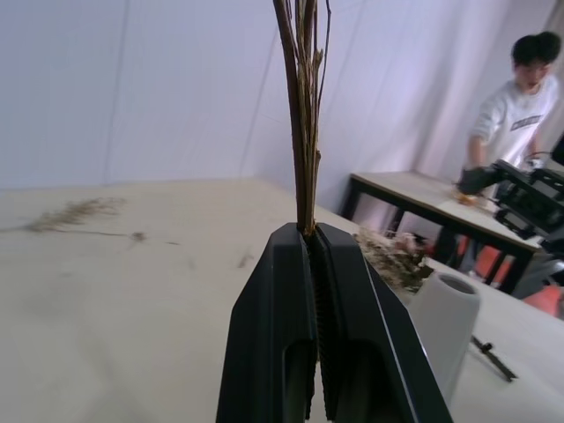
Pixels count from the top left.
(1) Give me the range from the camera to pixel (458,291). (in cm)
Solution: Relative to the camera, pixel (458,291) sits at a depth of 26.9 cm.
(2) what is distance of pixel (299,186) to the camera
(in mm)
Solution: Pixel (299,186) sits 92 mm from the camera.
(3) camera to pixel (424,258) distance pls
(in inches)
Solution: The range from the camera to pixel (424,258) is 20.5 in.
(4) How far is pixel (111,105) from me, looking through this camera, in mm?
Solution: From where the picture was taken, pixel (111,105) is about 587 mm away.
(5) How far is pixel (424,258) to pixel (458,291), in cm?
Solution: The 3D distance between pixel (424,258) and pixel (458,291) comes to 26.4 cm.
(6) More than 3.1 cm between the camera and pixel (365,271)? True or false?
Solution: True
